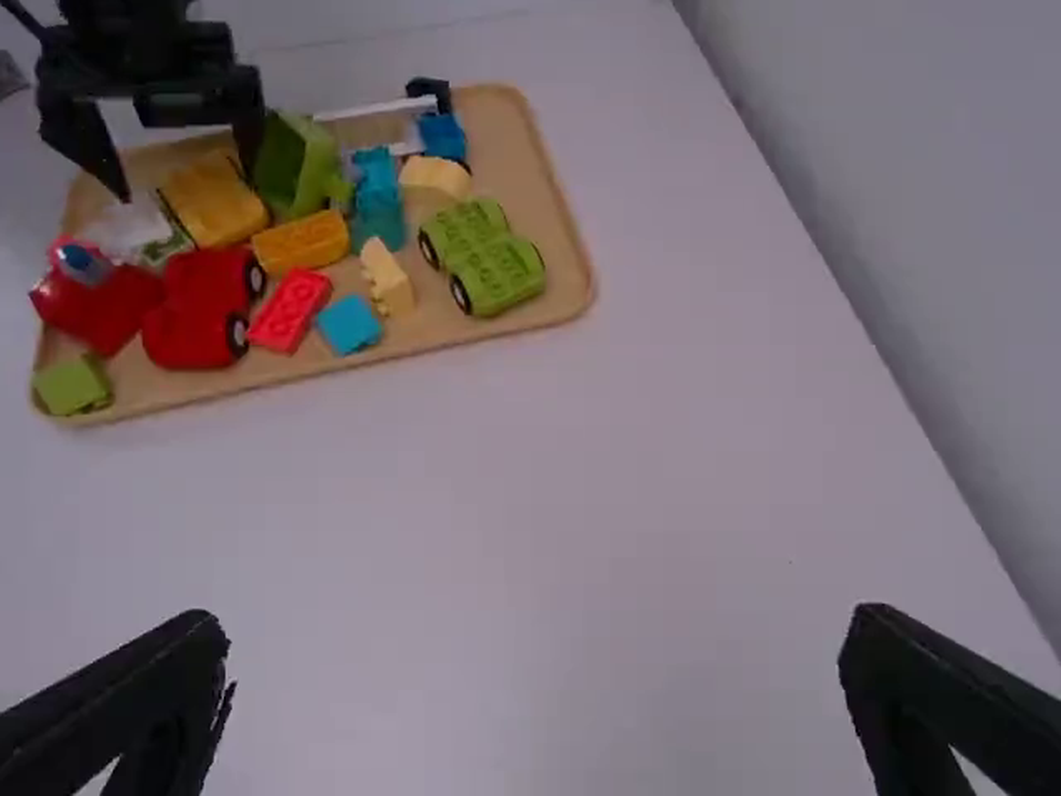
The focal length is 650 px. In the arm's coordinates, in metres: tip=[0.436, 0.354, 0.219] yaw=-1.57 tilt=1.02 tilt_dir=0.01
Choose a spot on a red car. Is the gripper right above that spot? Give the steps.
Red car: pixel (196, 330)
Going straight down, the gripper lands at: (553, 767)
Error right in the picture ≈ -0.224 m
Error up in the picture ≈ 0.245 m
Picture right, in the arm's axes = (cos(yaw), sin(yaw)) = (cos(-1.57), sin(-1.57)) = (0.001, -1.000)
Picture up, in the arm's axes = (-sin(yaw), cos(yaw)) = (1.000, 0.001)
Move = error right × picture right + error up × picture up = -0.224 × (0.001, -1.000) + 0.245 × (1.000, 0.001) = (0.245, 0.224) m
Target = tip + move = (0.436, 0.354) + (0.245, 0.224) = (0.681, 0.578) m
Length of the move = √(0.245² + 0.224²) = 0.332 m
Lined up (within 0.02 m)? 0.332 ≥ 0.02, so no
